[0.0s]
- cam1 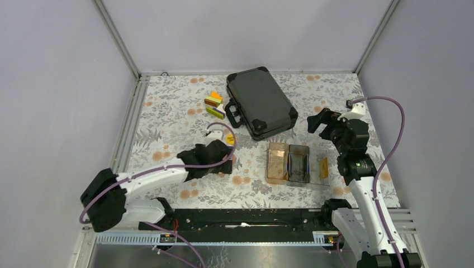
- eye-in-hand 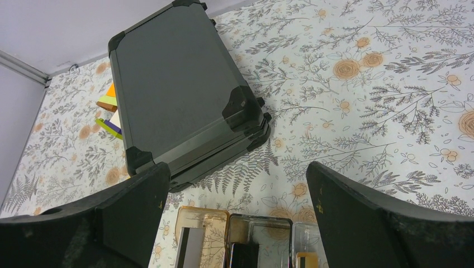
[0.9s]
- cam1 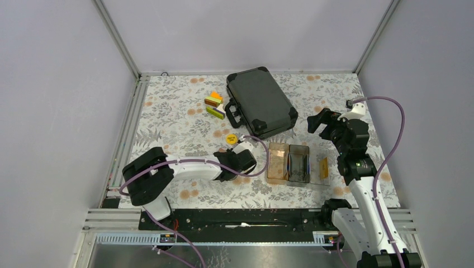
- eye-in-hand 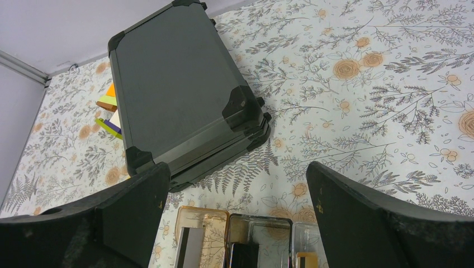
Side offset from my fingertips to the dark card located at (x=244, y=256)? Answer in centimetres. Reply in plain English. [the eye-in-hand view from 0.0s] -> 0.7 cm to the right.
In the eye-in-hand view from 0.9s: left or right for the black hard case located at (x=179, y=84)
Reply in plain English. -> Should be left.
